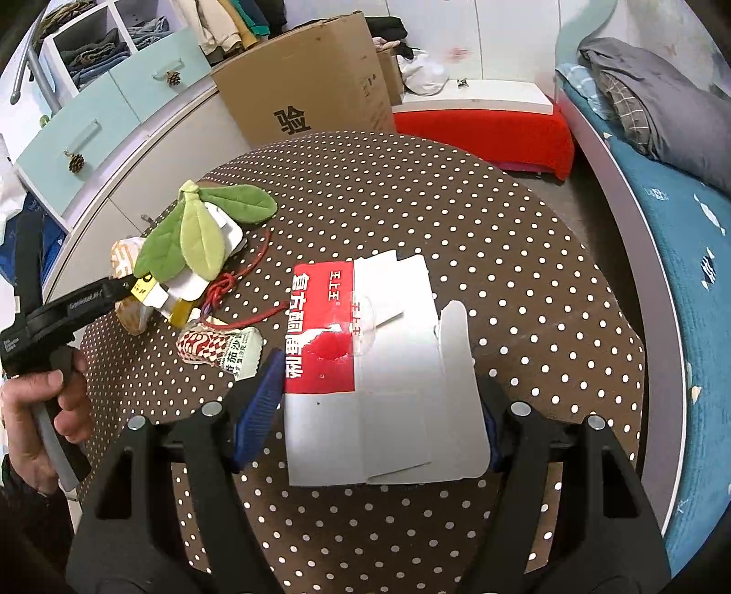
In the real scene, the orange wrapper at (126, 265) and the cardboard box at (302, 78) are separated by 73 cm, point to point.
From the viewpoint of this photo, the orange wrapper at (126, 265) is 16 cm away.
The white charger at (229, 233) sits 19 cm from the camera.
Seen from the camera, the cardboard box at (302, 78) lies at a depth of 62 cm.
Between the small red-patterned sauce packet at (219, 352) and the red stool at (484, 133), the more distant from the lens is the red stool.
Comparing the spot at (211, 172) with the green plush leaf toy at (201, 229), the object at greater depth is the spot at (211, 172).
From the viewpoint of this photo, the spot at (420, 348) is 10 cm away.
